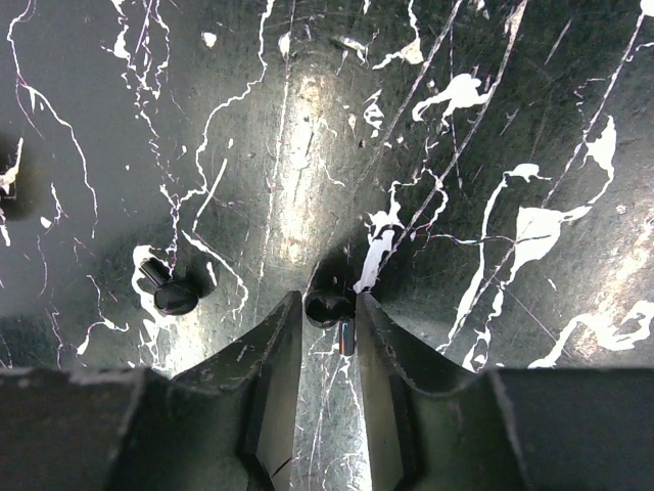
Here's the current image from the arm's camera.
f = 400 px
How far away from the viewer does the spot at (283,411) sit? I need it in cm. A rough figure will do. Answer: 10
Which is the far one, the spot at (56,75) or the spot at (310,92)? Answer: spot at (56,75)
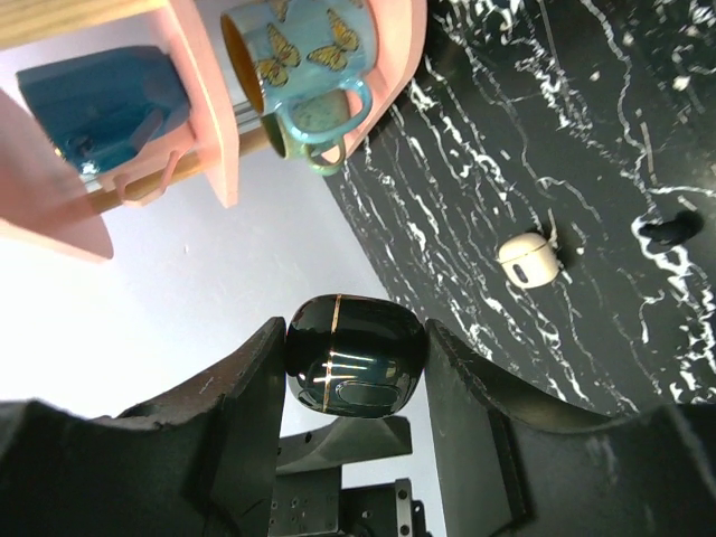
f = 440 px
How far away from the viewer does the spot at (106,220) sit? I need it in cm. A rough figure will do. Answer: 75
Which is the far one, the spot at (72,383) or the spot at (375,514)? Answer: spot at (72,383)
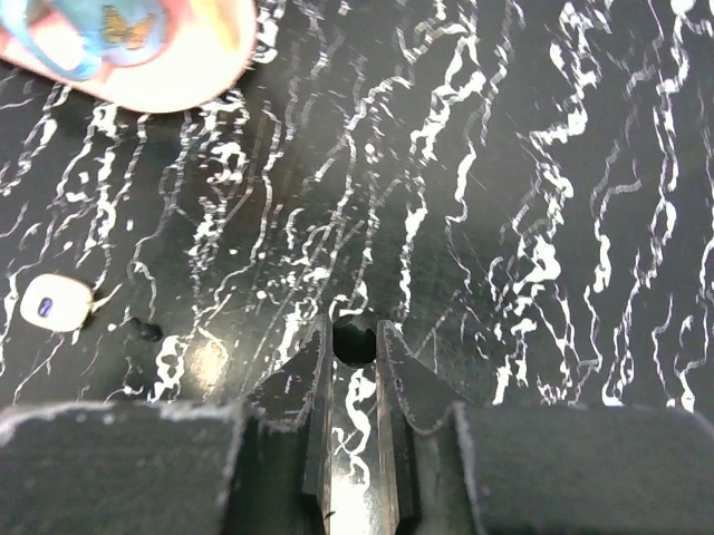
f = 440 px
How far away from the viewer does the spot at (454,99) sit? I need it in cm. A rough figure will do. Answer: 43
